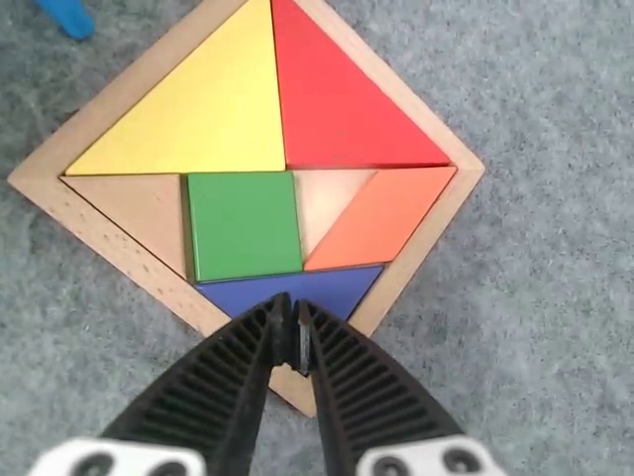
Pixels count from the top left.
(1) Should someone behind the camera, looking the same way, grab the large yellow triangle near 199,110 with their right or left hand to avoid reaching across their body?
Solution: left
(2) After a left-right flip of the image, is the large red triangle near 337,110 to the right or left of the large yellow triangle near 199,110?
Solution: left
